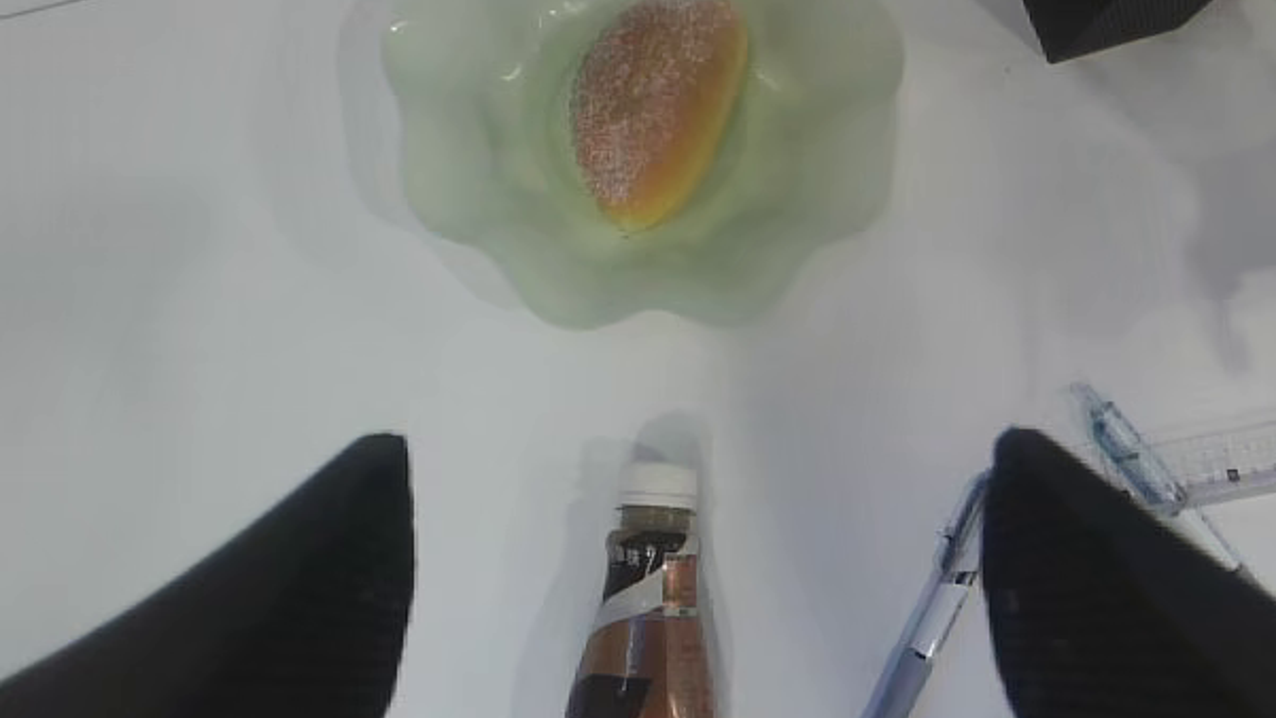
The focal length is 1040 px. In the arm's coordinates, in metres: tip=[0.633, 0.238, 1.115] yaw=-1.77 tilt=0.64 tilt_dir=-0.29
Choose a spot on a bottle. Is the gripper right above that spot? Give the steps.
Bottle: pixel (640, 710)
Where the gripper would land: (639, 511)
Gap right in the image ~ 0.001 m
Gap up in the image ~ -0.068 m
Image right, in the arm's axes = (cos(yaw), sin(yaw)) = (cos(-1.77), sin(-1.77)) = (-0.198, -0.980)
Image up, in the arm's axes = (-sin(yaw), cos(yaw)) = (0.980, -0.198)
Move = gap right * image right + gap up * image up = 0.001 * (-0.198, -0.980) + (-0.068) * (0.980, -0.198) = (-0.067, 0.012) m
Target = tip + move = (0.633, 0.238) + (-0.067, 0.012) = (0.566, 0.250) m
Length of the move = sqrt((-0.067)**2 + 0.012**2) = 0.068 m
Lined up (within 0.02 m)? 0.068 >= 0.02, so no
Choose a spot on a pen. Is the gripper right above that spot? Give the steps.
Pen: pixel (960, 542)
Where the gripper would land: (639, 511)
Gap right in the image ~ 0.138 m
Gap up in the image ~ -0.011 m
Image right, in the arm's axes = (cos(yaw), sin(yaw)) = (cos(-1.77), sin(-1.77)) = (-0.198, -0.980)
Image up, in the arm's axes = (-sin(yaw), cos(yaw)) = (0.980, -0.198)
Move = gap right * image right + gap up * image up = 0.138 * (-0.198, -0.980) + (-0.011) * (0.980, -0.198) = (-0.038, -0.133) m
Target = tip + move = (0.633, 0.238) + (-0.038, -0.133) = (0.595, 0.105) m
Length of the move = sqrt((-0.038)**2 + (-0.133)**2) = 0.138 m
Lined up (within 0.02 m)? 0.138 >= 0.02, so no
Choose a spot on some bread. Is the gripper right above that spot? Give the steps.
Bread: pixel (659, 83)
Where the gripper would land: (639, 511)
Gap right in the image ~ 0.004 m
Gap up in the image ~ 0.168 m
Image right, in the arm's axes = (cos(yaw), sin(yaw)) = (cos(-1.77), sin(-1.77)) = (-0.198, -0.980)
Image up, in the arm's axes = (-sin(yaw), cos(yaw)) = (0.980, -0.198)
Move = gap right * image right + gap up * image up = 0.004 * (-0.198, -0.980) + 0.168 * (0.980, -0.198) = (0.164, -0.037) m
Target = tip + move = (0.633, 0.238) + (0.164, -0.037) = (0.797, 0.201) m
Length of the move = sqrt(0.164**2 + (-0.037)**2) = 0.168 m
Lined up (within 0.02 m)? 0.168 >= 0.02, so no
